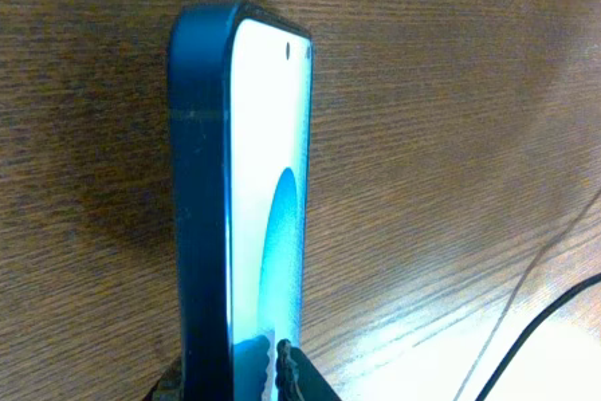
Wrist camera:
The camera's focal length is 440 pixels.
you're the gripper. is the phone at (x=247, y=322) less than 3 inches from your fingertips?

Yes

